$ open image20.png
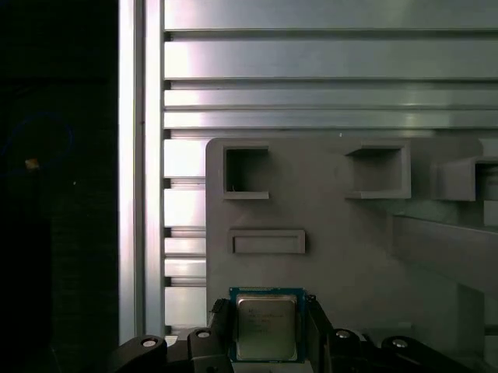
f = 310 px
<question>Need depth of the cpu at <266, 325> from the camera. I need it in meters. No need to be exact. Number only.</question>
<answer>0.14</answer>
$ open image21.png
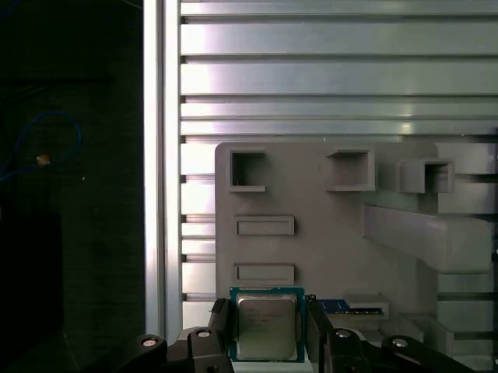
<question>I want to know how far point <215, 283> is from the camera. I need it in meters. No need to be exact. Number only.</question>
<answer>0.31</answer>
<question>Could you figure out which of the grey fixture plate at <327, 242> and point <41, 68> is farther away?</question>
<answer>point <41, 68></answer>
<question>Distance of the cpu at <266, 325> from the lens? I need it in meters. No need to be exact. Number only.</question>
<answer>0.14</answer>
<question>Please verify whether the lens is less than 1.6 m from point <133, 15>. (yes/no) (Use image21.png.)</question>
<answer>Yes</answer>
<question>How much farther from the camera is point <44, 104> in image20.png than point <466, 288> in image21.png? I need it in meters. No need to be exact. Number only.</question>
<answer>0.80</answer>
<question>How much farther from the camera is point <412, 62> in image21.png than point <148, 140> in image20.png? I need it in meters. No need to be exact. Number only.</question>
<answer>0.06</answer>
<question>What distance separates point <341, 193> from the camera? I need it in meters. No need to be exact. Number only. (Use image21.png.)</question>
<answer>0.30</answer>
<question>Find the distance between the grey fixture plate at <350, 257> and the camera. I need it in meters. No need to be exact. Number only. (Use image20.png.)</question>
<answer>0.24</answer>
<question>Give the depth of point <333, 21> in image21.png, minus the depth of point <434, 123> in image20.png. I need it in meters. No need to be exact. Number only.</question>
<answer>0.06</answer>
